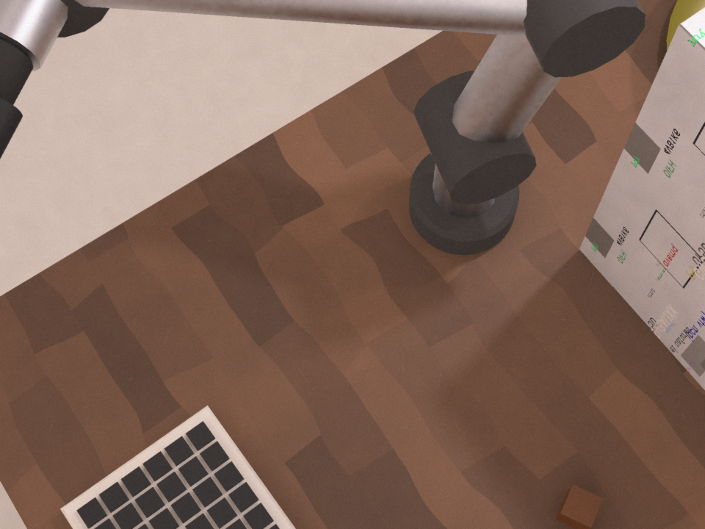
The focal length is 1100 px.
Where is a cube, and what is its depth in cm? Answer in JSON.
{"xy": [579, 508], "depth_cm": 79.3}
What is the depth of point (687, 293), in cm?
78.2
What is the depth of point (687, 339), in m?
0.82
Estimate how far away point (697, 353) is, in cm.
82.3
